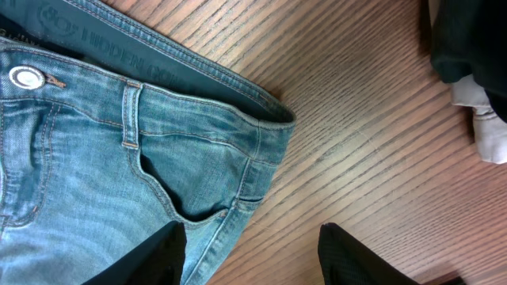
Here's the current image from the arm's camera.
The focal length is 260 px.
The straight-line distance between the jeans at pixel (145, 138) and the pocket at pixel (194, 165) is 1.6 inches.
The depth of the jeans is 7.6 inches.
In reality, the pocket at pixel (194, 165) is 3.2 inches wide.
